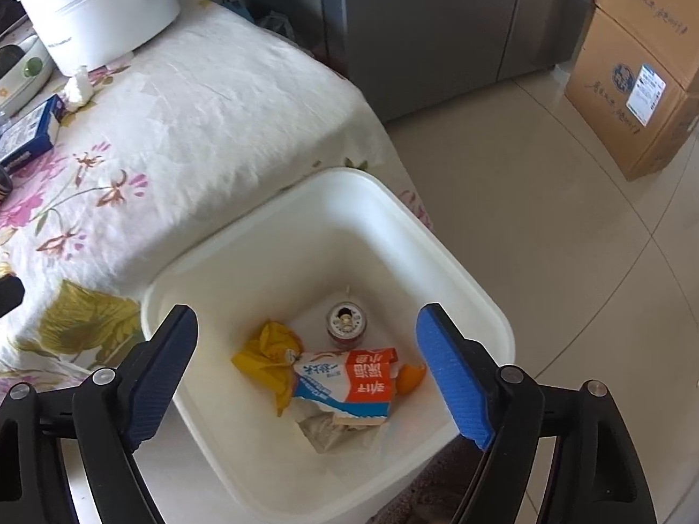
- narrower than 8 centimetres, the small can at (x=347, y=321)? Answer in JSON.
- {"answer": true}
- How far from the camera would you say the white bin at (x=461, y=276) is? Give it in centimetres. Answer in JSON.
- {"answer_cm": 21.6}
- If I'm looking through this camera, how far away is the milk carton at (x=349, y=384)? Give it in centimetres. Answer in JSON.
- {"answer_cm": 35.6}
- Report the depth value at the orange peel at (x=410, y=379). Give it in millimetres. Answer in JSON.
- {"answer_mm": 353}
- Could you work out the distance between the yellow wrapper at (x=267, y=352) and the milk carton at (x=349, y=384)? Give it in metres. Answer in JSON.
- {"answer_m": 0.110}
